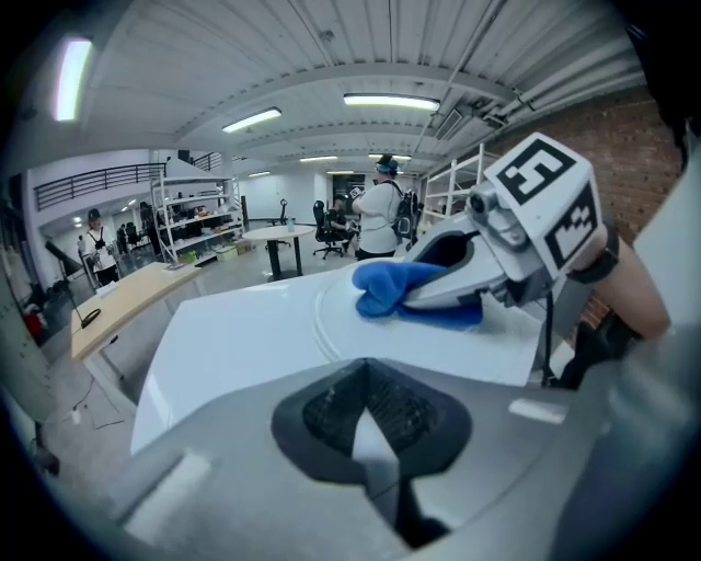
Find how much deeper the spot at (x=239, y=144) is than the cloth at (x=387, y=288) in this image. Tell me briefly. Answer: Estimated 2.88 m.
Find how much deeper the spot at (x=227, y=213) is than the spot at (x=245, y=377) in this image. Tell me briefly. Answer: Estimated 3.02 m.
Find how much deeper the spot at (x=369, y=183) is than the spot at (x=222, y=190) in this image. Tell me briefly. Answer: Estimated 1.56 m.
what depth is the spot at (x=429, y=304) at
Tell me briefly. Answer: It's roughly 0.14 m from the lens.
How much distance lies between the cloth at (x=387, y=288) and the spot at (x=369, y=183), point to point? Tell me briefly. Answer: Estimated: 5.57 m.
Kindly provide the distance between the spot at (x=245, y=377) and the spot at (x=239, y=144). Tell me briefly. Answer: My estimate is 5.49 m.
